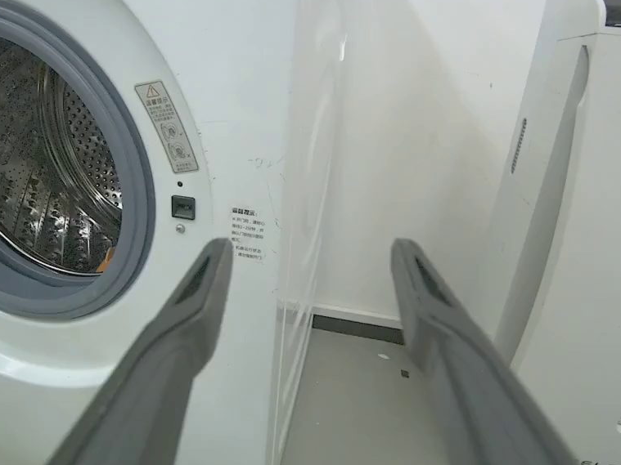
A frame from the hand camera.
1. How far do you reckon the spot at pixel <299, 300> is from the spot at pixel <186, 82>? (in centimetres)
36.9 cm
2. depth from camera for the spot at pixel <236, 4>
(in centimetres)
29.0 cm
3. depth of the spot at pixel <186, 82>
(in centimetres)
31.7 cm
4. I need the actual distance from the spot at pixel <481, 273> to the spot at pixel <236, 4>, not the on-screen one. (in centimetres)
57.7 cm
5. What is the distance between the camera and the spot at pixel <299, 300>? (in centimetres)
60.2 cm
6. Would you say the spot at pixel <316, 319> is behind the spot at pixel <128, 64>, depth-wise, from the camera's view?
yes
7. What's the straight distance from the spot at pixel <316, 319> over to the spot at pixel <128, 64>? (in centimetres)
79.6 cm
